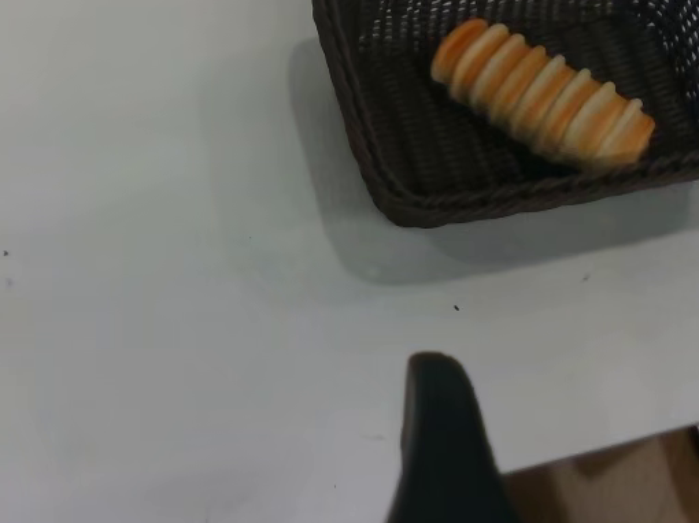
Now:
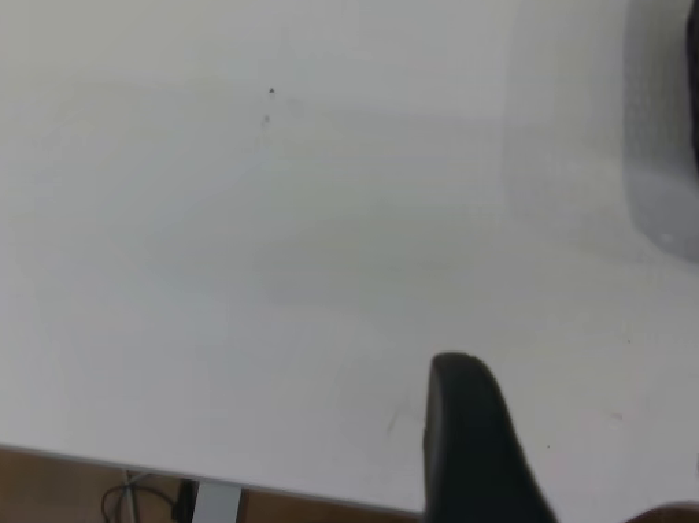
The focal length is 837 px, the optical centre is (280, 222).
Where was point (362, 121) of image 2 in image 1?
[95, 252]
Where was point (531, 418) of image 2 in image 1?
[314, 468]
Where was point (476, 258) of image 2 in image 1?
[231, 344]
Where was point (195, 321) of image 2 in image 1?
out of view
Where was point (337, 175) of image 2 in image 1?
[89, 312]
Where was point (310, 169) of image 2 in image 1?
[62, 314]
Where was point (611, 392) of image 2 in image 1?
[369, 420]
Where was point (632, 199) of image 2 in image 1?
[338, 247]
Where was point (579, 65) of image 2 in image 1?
[263, 142]
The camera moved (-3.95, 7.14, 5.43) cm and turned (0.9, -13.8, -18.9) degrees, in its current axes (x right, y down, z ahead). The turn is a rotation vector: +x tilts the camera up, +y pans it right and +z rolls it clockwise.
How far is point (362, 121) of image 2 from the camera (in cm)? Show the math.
Same point in image 1: (95, 252)
Lens distortion: small
Without the rotation = (95, 252) rotated by (-0.9, 13.8, 18.9) degrees = (294, 237)
Disparity in y = 237 − 121 = 116 px
Pixels from centre = 237 − 222 = 15 px
Depth = (focal length × move down − pixels from centre × move ahead) / disparity = (837 × 7.14 − 15 × 5.43) / 116 = (5976.18 − 81.45) / 116 = 5894.73 / 116 = 50.8 cm
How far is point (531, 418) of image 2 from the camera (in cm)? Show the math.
Same point in image 1: (314, 468)
Lens distortion: small
Without the rotation = (314, 468) rotated by (-0.9, 13.8, 18.9) degrees = (430, 521)
Disparity in y = 521 − 418 = 103 px
Pixels from centre = 521 − 222 = 299 px
Depth = (focal length × move down − pixels from centre × move ahead) / disparity = (837 × 7.14 − 299 × 5.43) / 103 = (5976.18 − 1623.57) / 103 = 4352.61 / 103 = 42.3 cm
